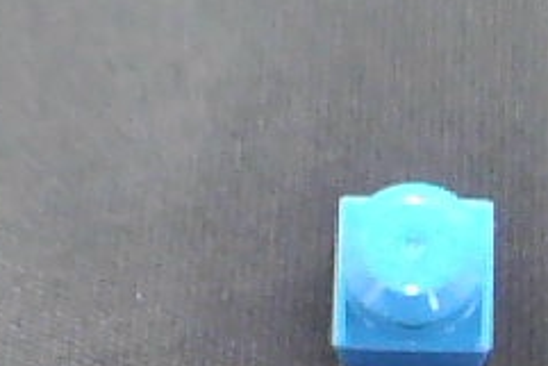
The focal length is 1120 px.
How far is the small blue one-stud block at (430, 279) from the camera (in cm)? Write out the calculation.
Actual size: about 3.1 cm
Edges: (335, 279), (492, 279)
Size in the image = 492 - 335 = 157 px
Depth = focal length * actual size / size in the image = 1120 * 3.1 / 157 = 22.1 cm
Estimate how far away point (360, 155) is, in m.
0.276
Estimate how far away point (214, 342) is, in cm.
26.2
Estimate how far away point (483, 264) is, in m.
0.223
